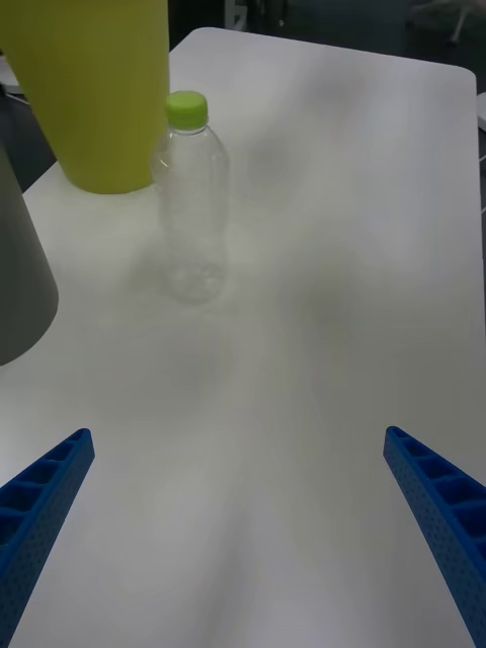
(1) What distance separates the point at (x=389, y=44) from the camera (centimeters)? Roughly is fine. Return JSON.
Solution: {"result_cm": 276}
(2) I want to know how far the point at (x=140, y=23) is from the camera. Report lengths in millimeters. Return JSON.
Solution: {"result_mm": 398}
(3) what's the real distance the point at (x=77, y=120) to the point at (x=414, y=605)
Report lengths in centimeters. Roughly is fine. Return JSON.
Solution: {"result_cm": 56}
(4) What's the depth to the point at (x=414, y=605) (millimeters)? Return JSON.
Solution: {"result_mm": 284}
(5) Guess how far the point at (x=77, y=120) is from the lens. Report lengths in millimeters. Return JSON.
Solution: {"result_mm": 449}
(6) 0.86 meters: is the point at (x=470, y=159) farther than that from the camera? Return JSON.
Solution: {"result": false}
